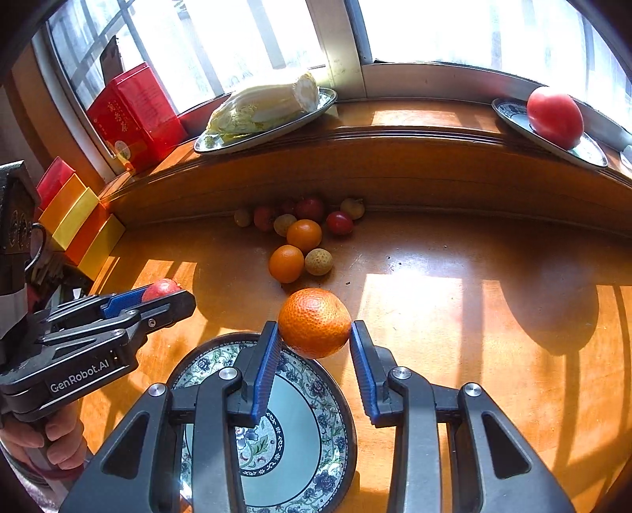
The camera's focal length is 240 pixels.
I need to know: is the surface at <393, 367> nearer the camera than the surface at <500, 306> is?
[1] No
[2] Yes
[2]
The surface at <234, 347> and the surface at <262, 314>: which is further from the camera?
[1] the surface at <262, 314>
[2] the surface at <234, 347>
[1]
Please report the distance between the lens and the surface at <222, 70>.
[1] 275 millimetres
[2] 143 millimetres
[1]
What is the Euclidean distance between the surface at <234, 347> and the surface at <500, 306>?
[1] 356 millimetres
[2] 233 millimetres
[3] 153 millimetres
[4] 100 millimetres
[2]
Tell me how far it is between the surface at <416, 232> and the surface at <393, 367>.
[1] 292 millimetres
[2] 471 millimetres
[3] 181 millimetres
[3]
How far is the surface at <343, 83> from me, looking through this camera?
[1] 516 millimetres
[2] 1126 millimetres
[3] 237 millimetres
[3]
Estimate how far the surface at <343, 83> lies from the surface at <262, 314> in the physical scene.
[1] 640 millimetres
[2] 282 millimetres
[3] 425 millimetres
[4] 963 millimetres
[2]
What's the depth to the surface at <416, 232>?
[1] 232 millimetres
[2] 115 millimetres
[3] 57 millimetres
[1]
